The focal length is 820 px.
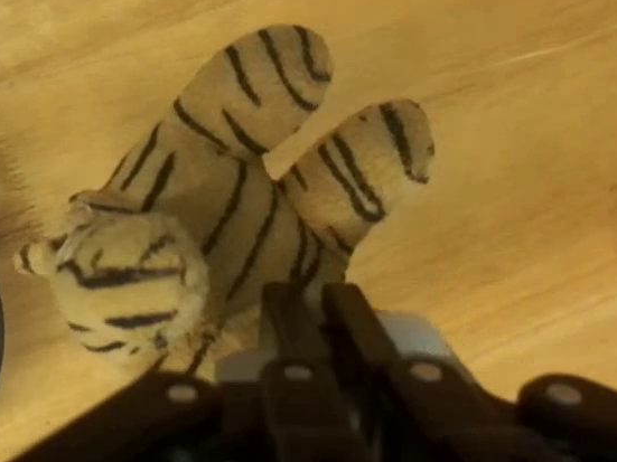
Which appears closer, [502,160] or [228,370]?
[228,370]

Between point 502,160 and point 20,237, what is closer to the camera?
point 20,237

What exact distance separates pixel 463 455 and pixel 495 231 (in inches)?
13.40

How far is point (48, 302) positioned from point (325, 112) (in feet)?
0.51

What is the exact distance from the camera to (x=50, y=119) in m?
0.34

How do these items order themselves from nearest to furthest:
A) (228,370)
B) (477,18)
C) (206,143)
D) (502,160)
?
1. (228,370)
2. (206,143)
3. (477,18)
4. (502,160)

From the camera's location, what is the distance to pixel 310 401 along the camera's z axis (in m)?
0.12

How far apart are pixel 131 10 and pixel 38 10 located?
3.8cm

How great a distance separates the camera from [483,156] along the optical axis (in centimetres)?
41.8

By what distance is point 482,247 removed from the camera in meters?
0.44

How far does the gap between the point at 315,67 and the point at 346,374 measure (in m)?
0.08

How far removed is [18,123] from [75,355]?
11.6 cm

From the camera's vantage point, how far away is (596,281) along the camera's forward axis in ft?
1.54

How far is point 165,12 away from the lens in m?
0.34

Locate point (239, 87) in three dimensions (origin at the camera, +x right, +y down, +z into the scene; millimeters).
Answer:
(-16, -33, 190)

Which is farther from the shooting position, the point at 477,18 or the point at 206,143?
the point at 477,18

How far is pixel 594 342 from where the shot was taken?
0.48m

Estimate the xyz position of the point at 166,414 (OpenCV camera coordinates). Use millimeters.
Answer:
(-20, 26, 113)

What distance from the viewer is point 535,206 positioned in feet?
1.44

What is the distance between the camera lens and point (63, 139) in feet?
1.14

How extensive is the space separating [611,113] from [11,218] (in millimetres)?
293

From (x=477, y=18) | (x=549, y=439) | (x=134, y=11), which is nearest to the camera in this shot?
(x=549, y=439)

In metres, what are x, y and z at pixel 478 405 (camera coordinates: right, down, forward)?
(0.024, 0.025, 0.125)
